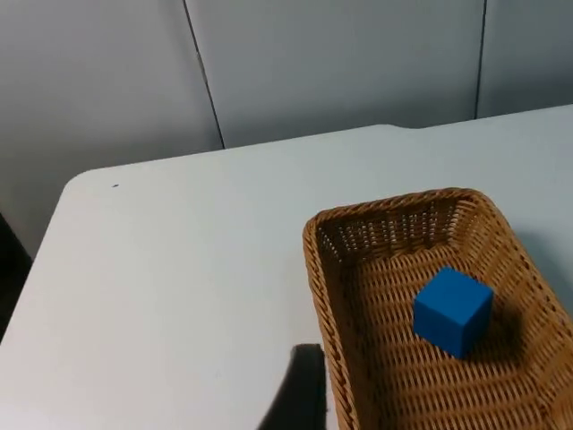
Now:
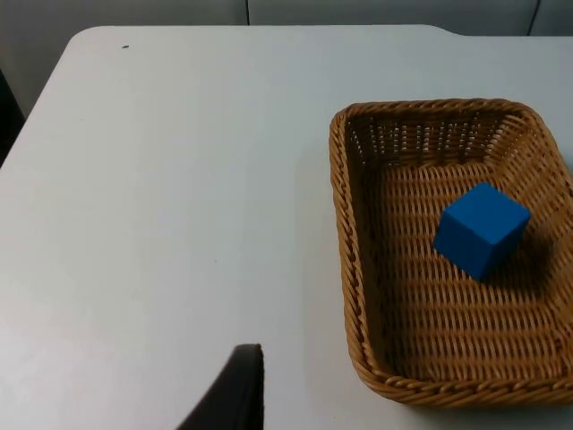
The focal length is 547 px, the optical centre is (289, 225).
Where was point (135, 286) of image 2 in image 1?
[143, 413]
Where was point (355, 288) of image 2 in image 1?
[343, 385]
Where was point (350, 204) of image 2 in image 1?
[329, 306]
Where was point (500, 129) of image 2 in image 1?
[456, 213]
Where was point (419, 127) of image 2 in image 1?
[383, 222]
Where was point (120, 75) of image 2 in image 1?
[112, 213]
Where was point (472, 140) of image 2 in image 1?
[433, 226]
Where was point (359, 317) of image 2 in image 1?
[350, 414]
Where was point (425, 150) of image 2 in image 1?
[393, 241]
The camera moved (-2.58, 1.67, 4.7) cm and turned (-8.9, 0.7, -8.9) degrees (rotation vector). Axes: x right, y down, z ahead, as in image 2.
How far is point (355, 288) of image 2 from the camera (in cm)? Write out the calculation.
Match in image 1: (343, 385)
Lens distortion: small
Corrected for the turn = (343, 385) rotated by (8.9, -0.7, 8.9) degrees = (317, 302)
Disparity in x = 317 - 355 = -38 px
Pixels from centre = 317 - 289 = 28 px
Depth = (focal length · move right - pixels from centre · move ahead) / disparity = (547 · (-2.58) - 28 · 4.7) / (-38) = (-1411.26 - 131.6) / (-38) = -1542.86 / (-38) = 40.6 cm
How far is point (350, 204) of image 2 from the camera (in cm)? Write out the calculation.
Match in image 1: (329, 306)
Lens distortion: small
Corrected for the turn = (329, 306) rotated by (8.9, -0.7, 8.9) degrees = (316, 225)
Disparity in x = 316 - 350 = -34 px
Pixels from centre = 316 - 289 = 27 px
Depth = (focal length · move right - pixels from centre · move ahead) / disparity = (547 · (-2.58) - 27 · 4.7) / (-34) = (-1411.26 - 126.9) / (-34) = -1538.16 / (-34) = 45.2 cm
